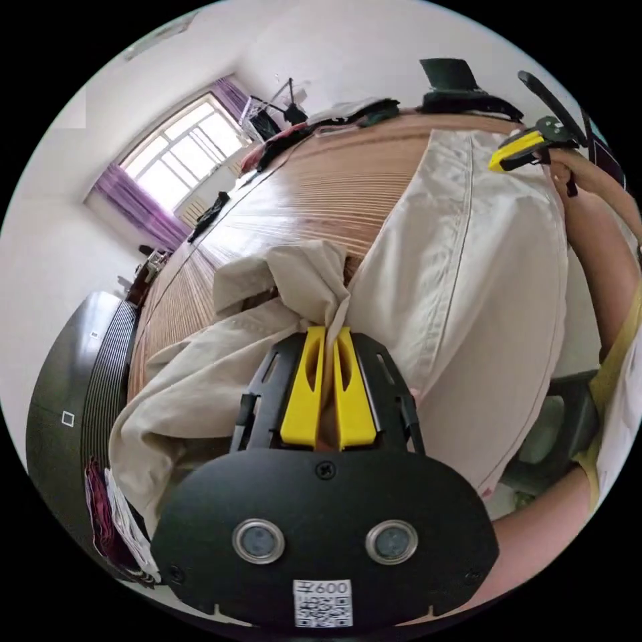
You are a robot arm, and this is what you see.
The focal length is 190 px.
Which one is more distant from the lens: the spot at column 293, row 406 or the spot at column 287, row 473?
spot at column 293, row 406
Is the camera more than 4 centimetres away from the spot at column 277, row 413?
yes
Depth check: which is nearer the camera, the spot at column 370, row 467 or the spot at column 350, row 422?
spot at column 370, row 467
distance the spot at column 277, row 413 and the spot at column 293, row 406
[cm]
0.8
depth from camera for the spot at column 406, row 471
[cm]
4.4
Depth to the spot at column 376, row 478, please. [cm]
4.4
